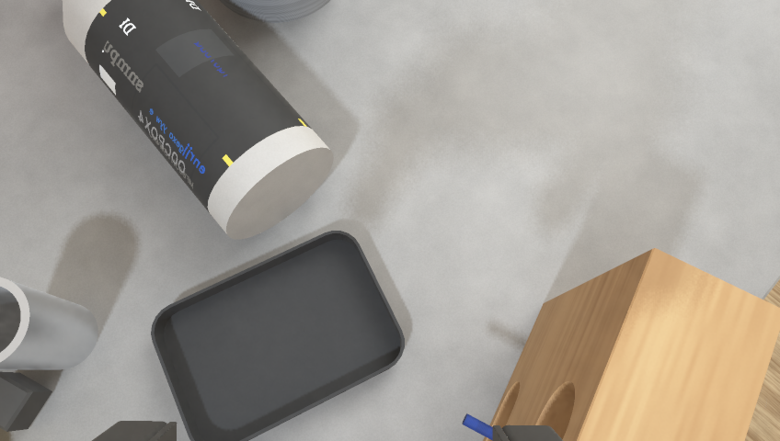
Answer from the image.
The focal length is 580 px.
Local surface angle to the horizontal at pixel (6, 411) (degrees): 0
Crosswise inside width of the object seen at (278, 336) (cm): 7.5
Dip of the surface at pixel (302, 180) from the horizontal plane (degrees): 90
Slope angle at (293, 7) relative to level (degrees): 82
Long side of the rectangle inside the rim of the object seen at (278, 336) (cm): 11.2
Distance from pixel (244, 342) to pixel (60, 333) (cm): 8.5
